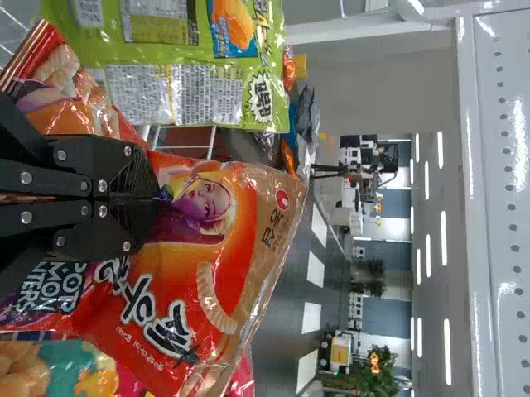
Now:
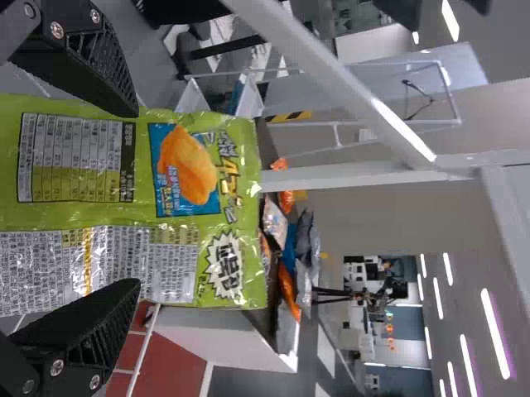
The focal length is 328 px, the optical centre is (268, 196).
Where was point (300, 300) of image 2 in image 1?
[300, 170]
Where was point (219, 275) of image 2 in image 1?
[256, 105]
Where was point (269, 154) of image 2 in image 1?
hidden
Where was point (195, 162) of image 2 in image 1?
[237, 14]
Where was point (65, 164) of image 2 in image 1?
[151, 12]
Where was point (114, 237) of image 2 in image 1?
[185, 73]
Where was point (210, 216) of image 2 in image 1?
[250, 59]
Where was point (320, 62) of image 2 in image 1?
out of view
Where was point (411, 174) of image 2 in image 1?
[404, 25]
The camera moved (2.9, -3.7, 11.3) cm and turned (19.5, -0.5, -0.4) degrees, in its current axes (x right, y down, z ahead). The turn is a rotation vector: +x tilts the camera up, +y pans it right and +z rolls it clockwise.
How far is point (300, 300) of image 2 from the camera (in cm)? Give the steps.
In image 1: (300, 170)
Lens distortion: small
Without the rotation = (300, 170) rotated by (-19.5, 0.5, 0.4) degrees = (304, 284)
Shift in y = 284 - 300 = -16 px
Pixels from centre = 284 - 196 = 88 px
Depth = (focal length * move down - pixels from centre * move ahead) / shift = (328 * (-3.7) - 88 * 11.3) / (-16) = (-1213.6 - 994.4) / (-16) = -2208 / (-16) = 138.0 cm
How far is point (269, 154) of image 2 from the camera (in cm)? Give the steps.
In image 1: hidden, so can't triangulate
Depth ≈ 141.4 cm
